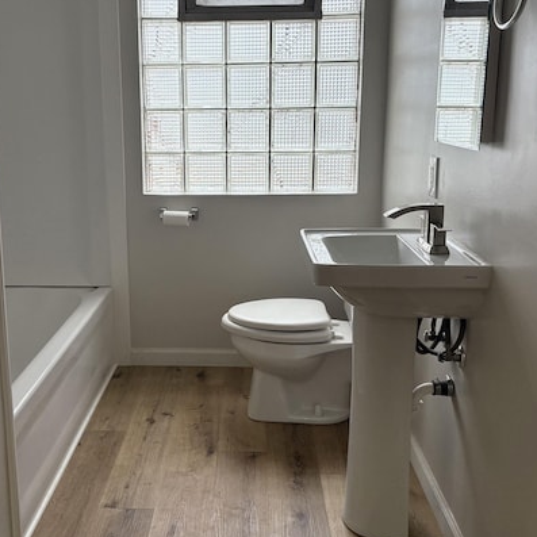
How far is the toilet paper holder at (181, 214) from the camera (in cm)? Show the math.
Edge pixels: (159, 216), (198, 215)
Real span ≈ 19.3 cm
Apparent span = sqrt((198 - 159)^2 + (216 - 215)^2) = 39 px
Focal length ≈ 660 px
Depth = focal length * real span / apparent span = 660 * 19.3 / 39 = 326.6 cm
